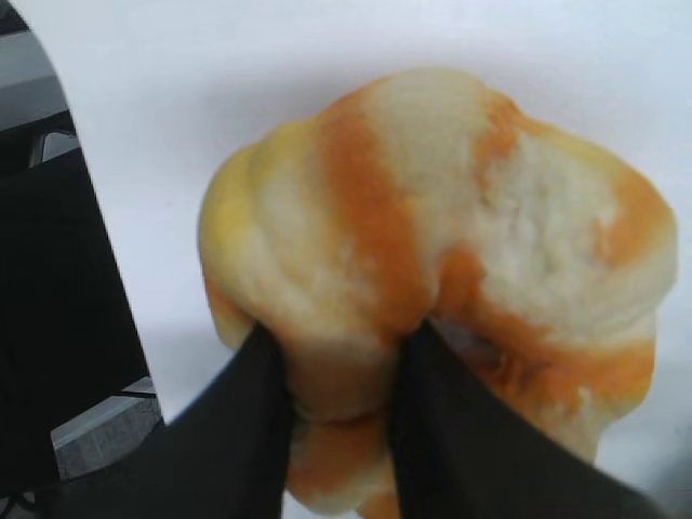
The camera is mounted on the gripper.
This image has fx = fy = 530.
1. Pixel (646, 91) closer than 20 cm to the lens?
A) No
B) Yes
B)
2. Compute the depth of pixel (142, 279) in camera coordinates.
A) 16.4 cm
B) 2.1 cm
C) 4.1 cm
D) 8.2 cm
A)
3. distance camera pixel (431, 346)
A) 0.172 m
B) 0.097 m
B)
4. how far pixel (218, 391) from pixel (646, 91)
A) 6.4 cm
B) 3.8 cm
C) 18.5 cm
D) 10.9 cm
D)
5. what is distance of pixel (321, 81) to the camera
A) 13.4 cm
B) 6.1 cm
A)
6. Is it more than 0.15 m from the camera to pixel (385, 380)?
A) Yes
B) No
B)
